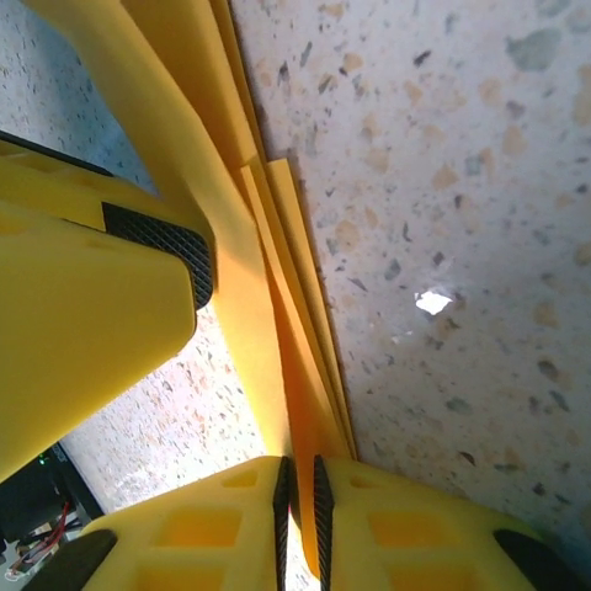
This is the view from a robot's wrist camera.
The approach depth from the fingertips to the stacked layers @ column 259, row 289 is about 1.0 cm.
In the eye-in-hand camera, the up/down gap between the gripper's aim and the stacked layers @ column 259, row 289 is 3.6 cm up.
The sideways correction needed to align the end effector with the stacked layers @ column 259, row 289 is 0.8 cm to the left.
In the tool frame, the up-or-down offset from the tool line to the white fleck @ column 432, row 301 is 4.4 cm up.
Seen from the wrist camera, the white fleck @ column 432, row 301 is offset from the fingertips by 1.7 cm to the right.
